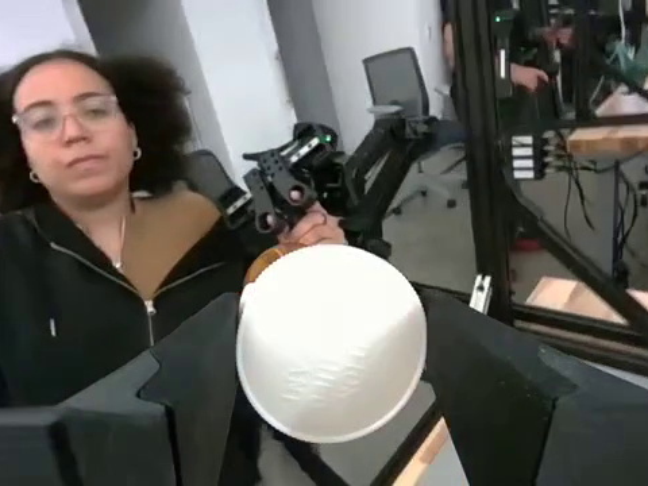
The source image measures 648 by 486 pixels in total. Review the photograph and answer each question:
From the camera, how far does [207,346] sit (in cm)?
7.5

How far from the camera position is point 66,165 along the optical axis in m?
0.480

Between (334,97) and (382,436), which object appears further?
(334,97)

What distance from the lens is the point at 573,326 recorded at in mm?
619

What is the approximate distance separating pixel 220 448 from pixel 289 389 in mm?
22

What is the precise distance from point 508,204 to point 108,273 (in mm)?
500

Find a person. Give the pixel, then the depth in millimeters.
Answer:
[99,272], 502 millimeters

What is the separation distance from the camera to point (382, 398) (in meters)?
0.104

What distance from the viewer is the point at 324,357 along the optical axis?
10.2cm

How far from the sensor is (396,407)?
0.104m

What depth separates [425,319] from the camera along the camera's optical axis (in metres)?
0.103

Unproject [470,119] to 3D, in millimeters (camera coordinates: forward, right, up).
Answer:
(539, 176, 150)

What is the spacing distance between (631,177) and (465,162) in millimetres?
1156

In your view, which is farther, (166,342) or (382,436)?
(382,436)

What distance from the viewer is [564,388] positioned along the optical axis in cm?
6.4

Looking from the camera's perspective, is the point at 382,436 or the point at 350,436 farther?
the point at 382,436

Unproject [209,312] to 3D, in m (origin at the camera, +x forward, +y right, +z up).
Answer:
(0.090, -0.024, -0.014)

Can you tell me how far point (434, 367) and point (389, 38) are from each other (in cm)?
360.7
